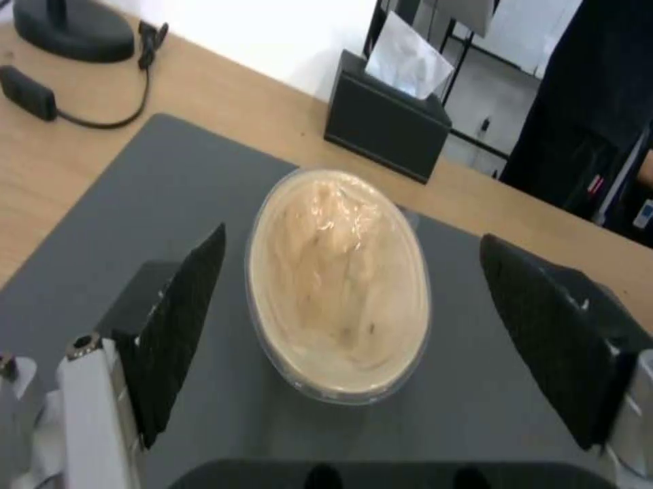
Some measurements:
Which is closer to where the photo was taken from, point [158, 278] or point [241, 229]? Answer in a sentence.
It's point [158, 278].

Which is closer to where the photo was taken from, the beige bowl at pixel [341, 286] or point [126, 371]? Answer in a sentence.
It's point [126, 371].

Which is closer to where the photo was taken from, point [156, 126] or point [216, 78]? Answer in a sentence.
It's point [156, 126].

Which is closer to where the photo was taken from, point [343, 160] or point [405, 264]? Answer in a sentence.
It's point [405, 264].

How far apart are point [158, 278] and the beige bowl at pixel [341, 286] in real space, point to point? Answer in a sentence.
That's roughly 24.1 centimetres.

